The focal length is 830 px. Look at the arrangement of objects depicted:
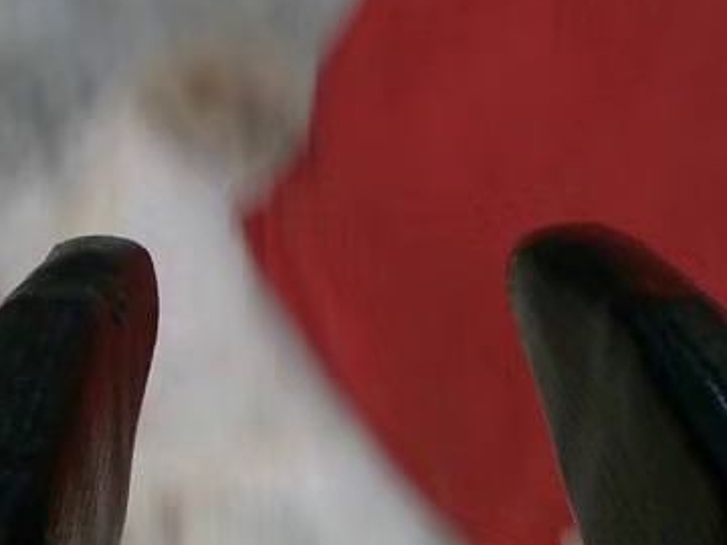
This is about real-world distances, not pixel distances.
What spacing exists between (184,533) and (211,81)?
15.83 inches

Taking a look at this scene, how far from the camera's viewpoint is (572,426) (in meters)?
0.090

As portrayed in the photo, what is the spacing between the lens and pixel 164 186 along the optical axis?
709mm

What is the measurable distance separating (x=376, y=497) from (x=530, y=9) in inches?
16.51

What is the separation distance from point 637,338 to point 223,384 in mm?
616

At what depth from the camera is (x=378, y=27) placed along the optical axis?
1.425 ft

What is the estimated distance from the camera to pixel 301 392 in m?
0.668

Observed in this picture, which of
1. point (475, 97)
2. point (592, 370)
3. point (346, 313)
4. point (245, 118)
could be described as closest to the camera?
point (592, 370)

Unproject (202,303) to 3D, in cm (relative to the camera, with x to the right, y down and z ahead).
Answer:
(-13.8, 2.6, 68.1)

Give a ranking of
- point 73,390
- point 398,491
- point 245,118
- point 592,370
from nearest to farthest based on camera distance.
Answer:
point 73,390, point 592,370, point 398,491, point 245,118

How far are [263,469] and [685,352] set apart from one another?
2.010 ft

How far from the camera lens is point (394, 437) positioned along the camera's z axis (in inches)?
24.34

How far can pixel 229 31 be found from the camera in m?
0.766

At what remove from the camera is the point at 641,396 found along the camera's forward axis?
73mm

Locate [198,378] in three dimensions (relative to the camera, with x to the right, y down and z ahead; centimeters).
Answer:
(-13.9, 8.8, 66.8)

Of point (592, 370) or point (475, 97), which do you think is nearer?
point (592, 370)

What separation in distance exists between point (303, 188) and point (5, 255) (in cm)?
31.2

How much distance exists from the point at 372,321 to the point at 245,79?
312mm

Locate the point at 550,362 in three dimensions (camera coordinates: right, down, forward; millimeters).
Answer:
(21, 10, 97)

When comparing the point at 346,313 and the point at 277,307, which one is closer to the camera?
the point at 346,313

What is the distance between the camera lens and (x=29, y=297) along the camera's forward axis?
7.4 cm

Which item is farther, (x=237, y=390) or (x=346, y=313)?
(x=237, y=390)

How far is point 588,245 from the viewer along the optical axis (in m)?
0.094
